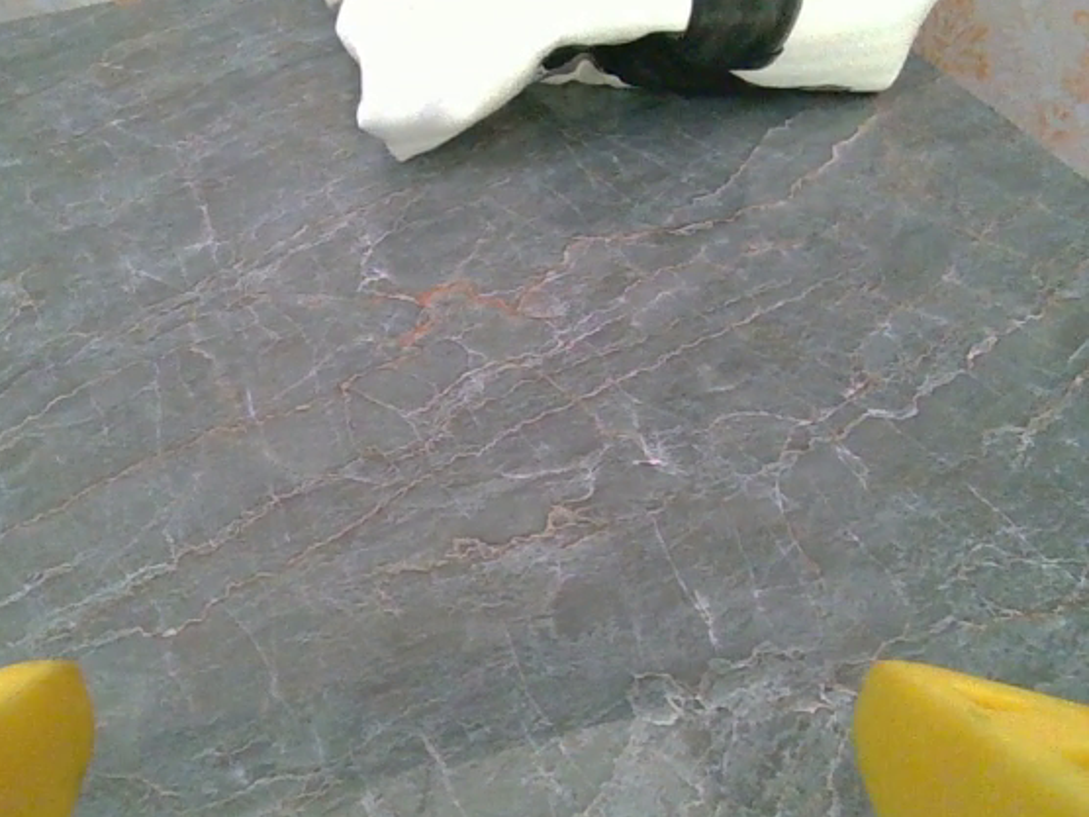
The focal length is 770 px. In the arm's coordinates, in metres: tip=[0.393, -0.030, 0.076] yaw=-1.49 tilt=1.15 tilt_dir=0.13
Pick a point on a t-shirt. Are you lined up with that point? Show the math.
T-shirt: pixel (484, 26)
Where the gripper would land if lowered straight down: (506, 811)
Offset right in the picture: about 0.003 m
Offset up in the picture: about 0.205 m
Picture right, in the arm's axes = (cos(yaw), sin(yaw)) = (cos(-1.49), sin(-1.49)) = (0.081, -0.997)
Picture up, in the arm's axes = (-sin(yaw), cos(yaw)) = (0.997, 0.081)
Move = offset right * picture right + offset up * picture up = 0.003 * (0.081, -0.997) + 0.205 * (0.997, 0.081) = (0.205, 0.014) m
Goal = tip + move = (0.393, -0.030) + (0.205, 0.014) = (0.598, -0.016) m
Length of the move = sqrt(0.205^2 + 0.014^2) = 0.205 m
Lined up (within 0.02 m)? 0.205 >= 0.02, so no
